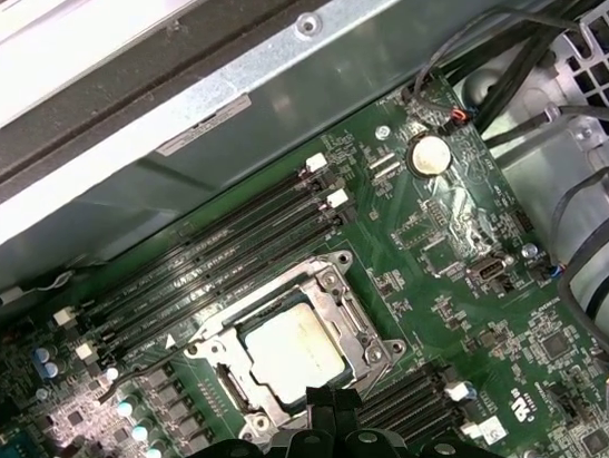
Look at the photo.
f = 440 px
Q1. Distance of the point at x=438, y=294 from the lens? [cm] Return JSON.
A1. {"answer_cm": 23.4}

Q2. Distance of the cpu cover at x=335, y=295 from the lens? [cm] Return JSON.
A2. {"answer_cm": 23.0}

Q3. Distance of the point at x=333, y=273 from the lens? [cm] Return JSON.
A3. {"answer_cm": 22.9}

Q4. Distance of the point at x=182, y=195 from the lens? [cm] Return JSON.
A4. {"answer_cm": 18.9}

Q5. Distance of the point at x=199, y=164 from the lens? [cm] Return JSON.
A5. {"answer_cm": 16.2}

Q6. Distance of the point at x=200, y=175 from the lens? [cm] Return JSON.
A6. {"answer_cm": 17.7}

